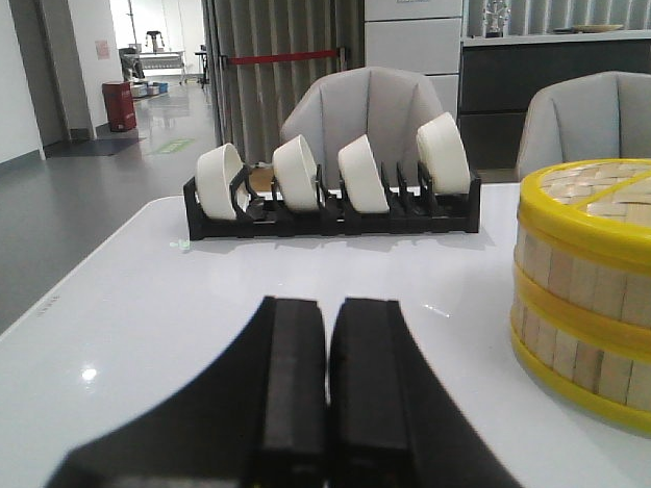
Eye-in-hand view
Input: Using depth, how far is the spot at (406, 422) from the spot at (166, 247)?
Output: The distance separating the spot at (406, 422) and the spot at (166, 247) is roughly 66.4 centimeters.
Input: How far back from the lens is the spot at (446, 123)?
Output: The spot at (446, 123) sits 68.9 centimeters from the camera.
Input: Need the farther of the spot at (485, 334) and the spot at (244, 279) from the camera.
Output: Out of the spot at (485, 334) and the spot at (244, 279), the one further from the camera is the spot at (244, 279).
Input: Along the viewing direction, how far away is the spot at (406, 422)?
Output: The spot at (406, 422) lies at roughly 8.2 centimeters from the camera.
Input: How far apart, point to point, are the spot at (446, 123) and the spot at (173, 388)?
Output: Straight-line distance, the spot at (446, 123) to the spot at (173, 388): 48.2 centimeters.
